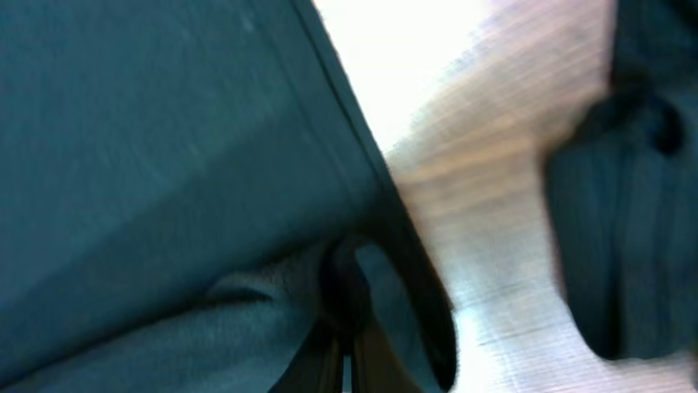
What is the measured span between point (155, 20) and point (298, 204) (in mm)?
112

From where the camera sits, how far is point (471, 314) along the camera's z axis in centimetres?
17.5

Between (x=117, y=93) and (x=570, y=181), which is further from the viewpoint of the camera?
(x=117, y=93)

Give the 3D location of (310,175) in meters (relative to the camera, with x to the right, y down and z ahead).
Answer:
(-0.017, -0.010, 0.173)

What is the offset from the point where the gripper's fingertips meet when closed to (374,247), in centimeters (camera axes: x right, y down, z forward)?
(1.4, -1.0, 7.4)

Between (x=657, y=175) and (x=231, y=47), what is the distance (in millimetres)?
187

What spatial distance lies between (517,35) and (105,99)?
20.3 cm

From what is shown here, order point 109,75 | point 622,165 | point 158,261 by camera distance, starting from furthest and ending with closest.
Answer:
point 158,261 > point 109,75 > point 622,165

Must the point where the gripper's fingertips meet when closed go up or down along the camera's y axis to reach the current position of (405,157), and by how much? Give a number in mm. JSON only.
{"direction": "up", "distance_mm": 52}

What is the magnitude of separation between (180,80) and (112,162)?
6.5cm

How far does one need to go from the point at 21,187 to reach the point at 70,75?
0.082 meters

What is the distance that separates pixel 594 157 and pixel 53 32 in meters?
0.263

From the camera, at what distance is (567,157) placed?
0.457 feet

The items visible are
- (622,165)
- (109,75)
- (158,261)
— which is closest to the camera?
(622,165)

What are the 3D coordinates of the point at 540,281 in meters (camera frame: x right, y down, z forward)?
(0.090, 0.040, 0.163)

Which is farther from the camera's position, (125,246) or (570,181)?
(125,246)

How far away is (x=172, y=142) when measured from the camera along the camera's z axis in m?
0.185

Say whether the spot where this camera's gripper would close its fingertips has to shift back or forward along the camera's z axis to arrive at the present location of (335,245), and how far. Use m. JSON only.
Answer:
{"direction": "forward", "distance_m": 0.078}

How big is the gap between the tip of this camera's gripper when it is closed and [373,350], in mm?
29

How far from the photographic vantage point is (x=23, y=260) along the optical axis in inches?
8.96

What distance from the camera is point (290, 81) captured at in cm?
16.3

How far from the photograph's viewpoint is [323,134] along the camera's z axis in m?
0.166

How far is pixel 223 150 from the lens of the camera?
180 mm

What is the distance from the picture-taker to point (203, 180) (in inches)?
7.34

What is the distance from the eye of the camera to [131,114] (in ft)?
0.609

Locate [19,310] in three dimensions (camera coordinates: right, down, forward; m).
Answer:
(-0.221, 0.078, 0.237)

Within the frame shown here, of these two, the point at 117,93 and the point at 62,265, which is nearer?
the point at 117,93
